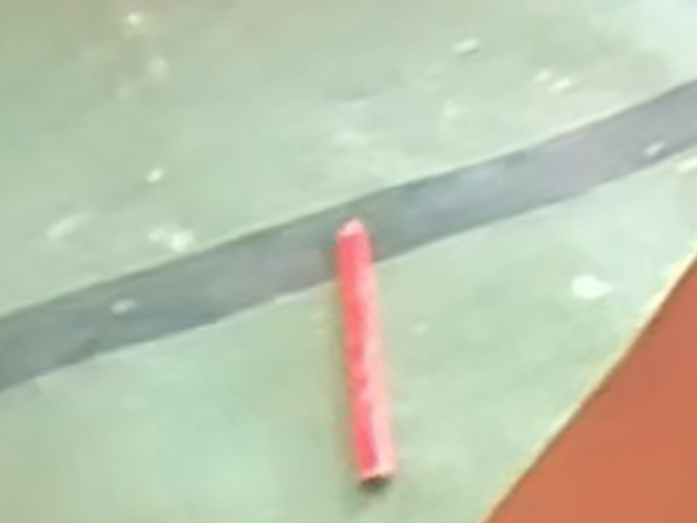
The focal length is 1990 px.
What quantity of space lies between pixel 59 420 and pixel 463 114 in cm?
26.0

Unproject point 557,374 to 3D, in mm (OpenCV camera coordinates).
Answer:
(72, 39, 684)

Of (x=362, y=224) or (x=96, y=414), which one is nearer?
(x=96, y=414)

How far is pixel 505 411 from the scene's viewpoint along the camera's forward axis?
0.668 m

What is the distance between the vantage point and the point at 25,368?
0.707m

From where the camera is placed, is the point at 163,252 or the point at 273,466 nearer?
the point at 273,466

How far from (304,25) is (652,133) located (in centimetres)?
17.0

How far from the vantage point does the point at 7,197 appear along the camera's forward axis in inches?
31.43

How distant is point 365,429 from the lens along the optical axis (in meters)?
0.665

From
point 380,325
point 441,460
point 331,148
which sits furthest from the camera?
point 331,148

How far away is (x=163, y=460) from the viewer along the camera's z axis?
25.59 inches

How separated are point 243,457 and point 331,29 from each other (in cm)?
29.6

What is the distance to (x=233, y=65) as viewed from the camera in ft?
2.859

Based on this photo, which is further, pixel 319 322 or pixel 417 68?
pixel 417 68

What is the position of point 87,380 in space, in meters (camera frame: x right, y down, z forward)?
(-0.090, 0.041, 0.684)

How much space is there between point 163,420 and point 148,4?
1.079ft

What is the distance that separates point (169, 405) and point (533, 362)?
12.7cm

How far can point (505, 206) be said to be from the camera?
0.795m

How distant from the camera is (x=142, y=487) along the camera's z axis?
2.090 ft

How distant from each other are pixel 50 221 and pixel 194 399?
0.442 ft

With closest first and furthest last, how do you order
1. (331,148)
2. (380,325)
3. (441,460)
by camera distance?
(441,460) → (380,325) → (331,148)

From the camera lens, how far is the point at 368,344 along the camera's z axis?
2.309 ft

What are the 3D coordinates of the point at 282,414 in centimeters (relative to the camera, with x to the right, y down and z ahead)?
(-2.2, 5.2, 67.8)
